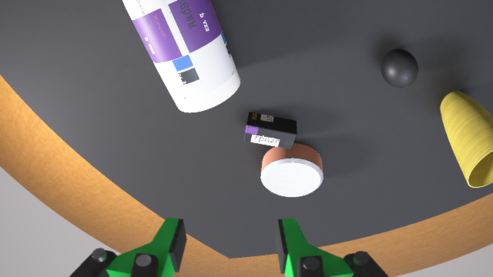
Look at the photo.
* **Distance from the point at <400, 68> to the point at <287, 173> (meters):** 0.188
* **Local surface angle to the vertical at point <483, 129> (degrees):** 1
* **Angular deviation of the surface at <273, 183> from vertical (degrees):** 90
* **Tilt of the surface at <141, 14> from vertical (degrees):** 75
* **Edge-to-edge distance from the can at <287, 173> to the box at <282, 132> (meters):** 0.010
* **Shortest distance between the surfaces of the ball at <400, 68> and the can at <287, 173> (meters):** 0.134
